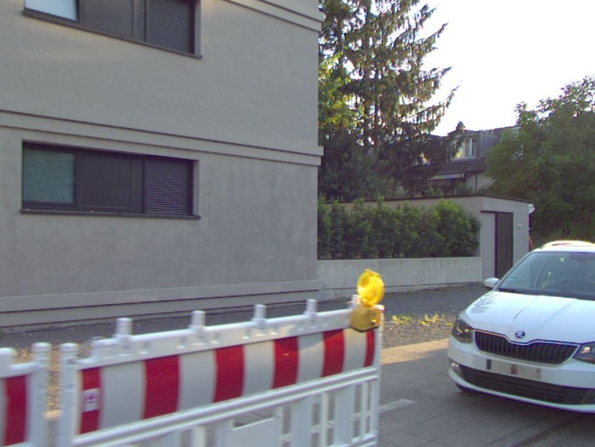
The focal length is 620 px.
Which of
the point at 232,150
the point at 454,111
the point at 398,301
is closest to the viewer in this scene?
the point at 232,150

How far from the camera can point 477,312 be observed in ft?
19.5

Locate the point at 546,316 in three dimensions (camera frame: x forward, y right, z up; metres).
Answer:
(5.52, 2.07, -0.75)

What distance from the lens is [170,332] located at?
30.5ft

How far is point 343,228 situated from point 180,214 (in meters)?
5.44

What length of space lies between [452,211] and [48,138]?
12.6 meters

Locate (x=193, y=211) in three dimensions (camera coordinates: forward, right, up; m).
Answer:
(11.45, -1.96, 0.21)

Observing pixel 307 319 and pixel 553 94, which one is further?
pixel 553 94

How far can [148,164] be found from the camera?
10811mm

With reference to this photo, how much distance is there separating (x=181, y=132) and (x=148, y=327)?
343 cm

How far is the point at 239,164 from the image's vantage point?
12143 millimetres

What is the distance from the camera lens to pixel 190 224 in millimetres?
11238

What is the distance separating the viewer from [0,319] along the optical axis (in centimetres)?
856

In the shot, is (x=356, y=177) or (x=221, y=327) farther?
(x=356, y=177)

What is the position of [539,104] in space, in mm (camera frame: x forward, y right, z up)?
(31083, 11258, 5402)

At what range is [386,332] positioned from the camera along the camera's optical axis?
32.4 ft

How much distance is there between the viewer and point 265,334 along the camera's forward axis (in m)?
9.40

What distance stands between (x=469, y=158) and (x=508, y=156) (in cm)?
1118

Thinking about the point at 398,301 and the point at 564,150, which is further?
the point at 564,150

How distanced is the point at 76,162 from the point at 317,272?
19.7 feet

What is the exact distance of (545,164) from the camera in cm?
3047

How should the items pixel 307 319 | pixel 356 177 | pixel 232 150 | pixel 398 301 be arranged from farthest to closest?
pixel 356 177 > pixel 398 301 > pixel 232 150 > pixel 307 319

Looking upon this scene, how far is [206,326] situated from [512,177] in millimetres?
26426
